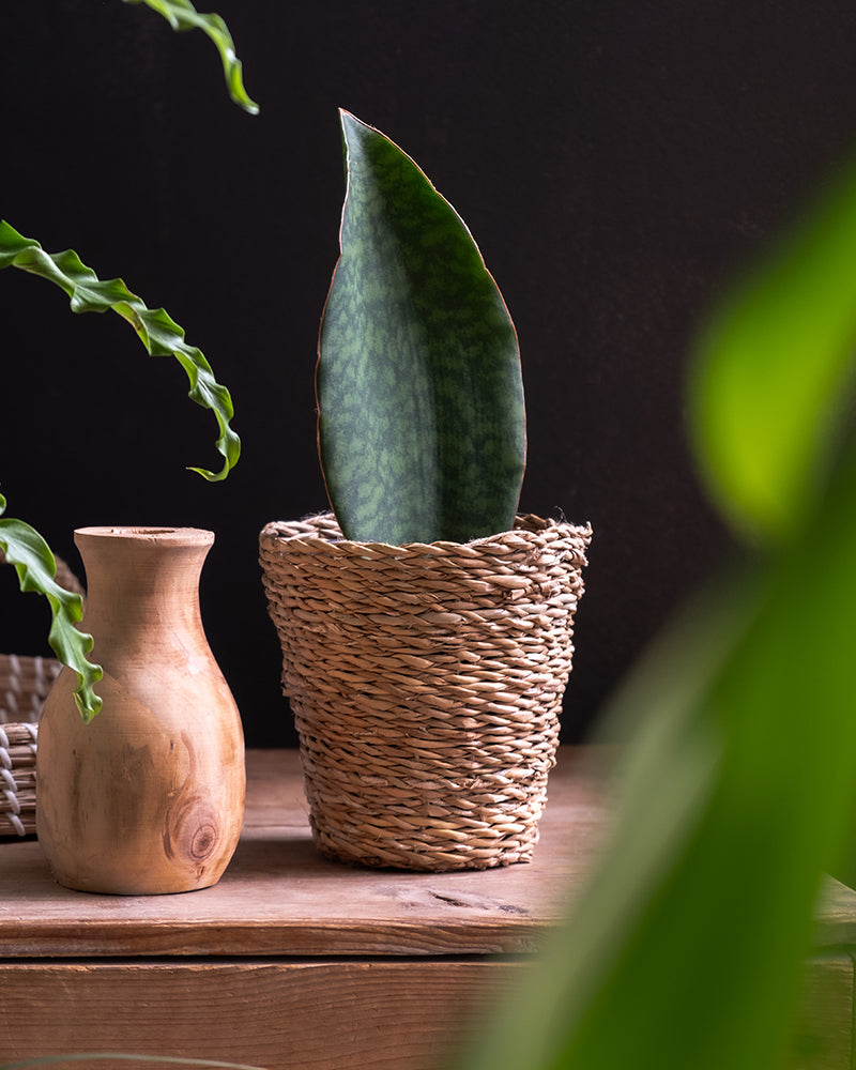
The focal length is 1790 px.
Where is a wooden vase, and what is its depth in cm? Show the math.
Position in the image: (142, 730)
Endpoints: (136, 893), (152, 528)
Span in pixels = sqrt((152 - 136)**2 + (893 - 528)**2) = 365 px
True span ~ 17.7 cm
Distance = focal length * true span / span in pixels = 1790 * 17.7 / 365 = 86.8 cm
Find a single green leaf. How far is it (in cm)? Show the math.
Position in the image: (415, 365)
Endpoints: (377, 131), (438, 538)
Span in pixels = sqrt((438 - 377)**2 + (538 - 131)**2) = 412 px
True span ~ 21.3 cm
Distance = focal length * true span / span in pixels = 1790 * 21.3 / 412 = 92.5 cm
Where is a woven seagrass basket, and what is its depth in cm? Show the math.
Position in the image: (424, 687)
Endpoints: (417, 546), (437, 870)
Span in pixels = sqrt((437 - 417)**2 + (870 - 546)**2) = 325 px
True span ~ 16.2 cm
Distance = focal length * true span / span in pixels = 1790 * 16.2 / 325 = 89.2 cm
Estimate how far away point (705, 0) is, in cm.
119.4
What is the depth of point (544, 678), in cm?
90.5
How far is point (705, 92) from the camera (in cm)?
120.2
